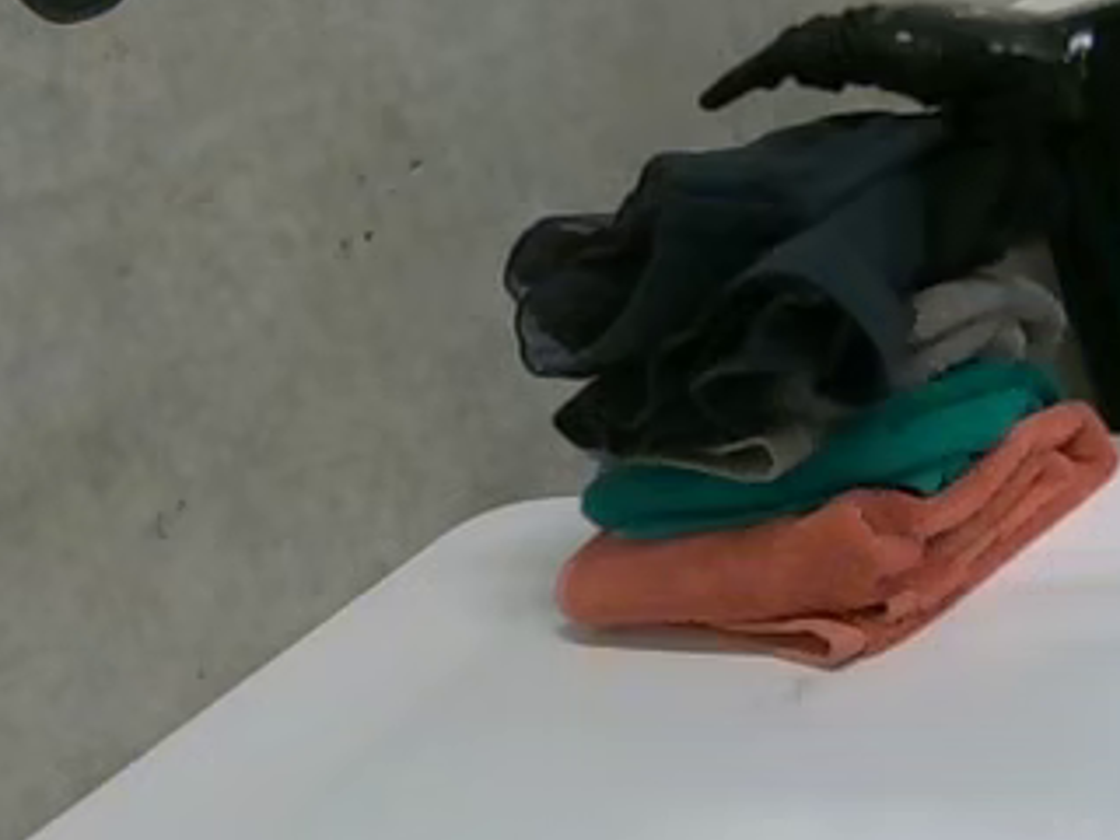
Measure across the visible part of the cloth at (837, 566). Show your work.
Physical size ~ 23.3 cm
Edge pixels: (619, 629), (1090, 494)
Size in the image = sqrt((1090 - 619)**2 + (629 - 494)**2) = 490 px
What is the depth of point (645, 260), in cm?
60.5
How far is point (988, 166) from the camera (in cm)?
58.9
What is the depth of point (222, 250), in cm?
84.4
